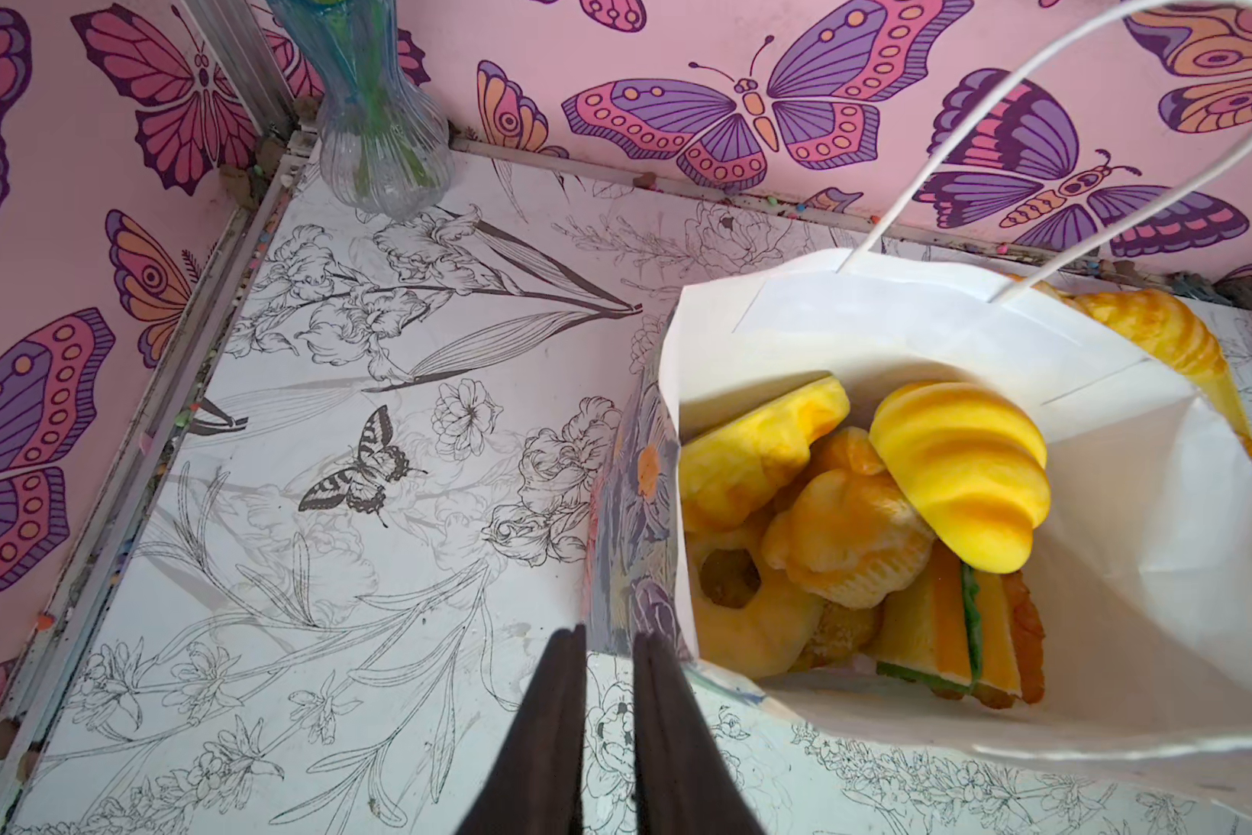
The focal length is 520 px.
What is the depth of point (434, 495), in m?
0.396
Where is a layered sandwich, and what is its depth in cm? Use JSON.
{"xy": [959, 626], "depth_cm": 22.5}
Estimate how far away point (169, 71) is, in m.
0.421
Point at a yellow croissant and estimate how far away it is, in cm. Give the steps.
Pixel: (959, 474)
Opposite edges: (918, 511), (1029, 418)
Size in pixels = √((1029 - 918)² + (511 - 418)²) = 145 px
True size ≈ 5.7 cm
Depth = focal length · true size / size in pixels = 520 · 5.7 / 145 = 20.4 cm
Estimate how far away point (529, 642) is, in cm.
36.8
